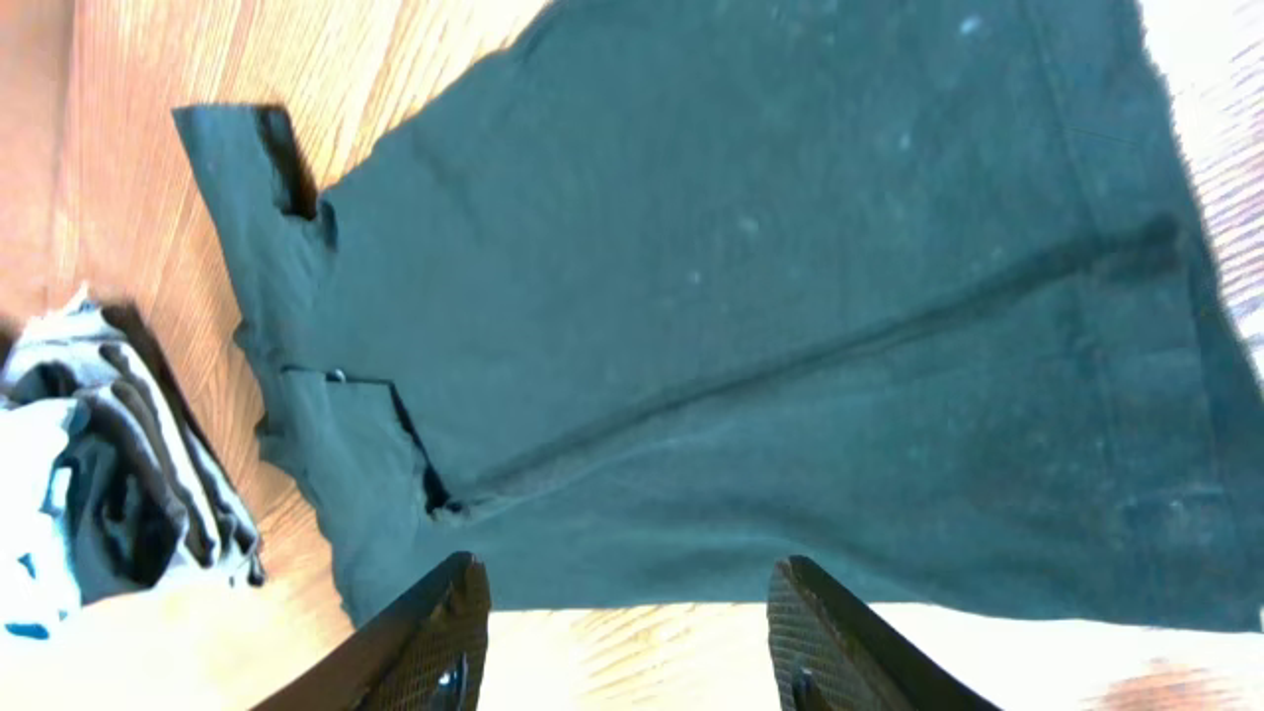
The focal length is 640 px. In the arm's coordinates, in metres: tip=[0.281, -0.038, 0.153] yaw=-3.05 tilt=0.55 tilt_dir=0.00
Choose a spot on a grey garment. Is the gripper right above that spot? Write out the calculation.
Grey garment: at (743, 299)
Going straight down, the gripper lands at: (874, 305)
Gap right in the picture ≈ -0.049 m
Gap up in the picture ≈ -0.007 m
Picture right, in the arm's axes = (cos(yaw), sin(yaw)) = (cos(-3.05), sin(-3.05)) = (-0.996, -0.091)
Picture up, in the arm's axes = (-sin(yaw), cos(yaw)) = (0.091, -0.996)
Move = gap right × picture right + gap up × picture up = -0.049 × (-0.996, -0.091) + (-0.007) × (0.091, -0.996) = (0.048, 0.011) m
Target = tip + move = (0.281, -0.038) + (0.048, 0.011) = (0.329, -0.027) m
Length of the move = √(0.048² + 0.011²) = 0.049 m
Lined up (within 0.02 m)? 0.049 ≥ 0.02, so no
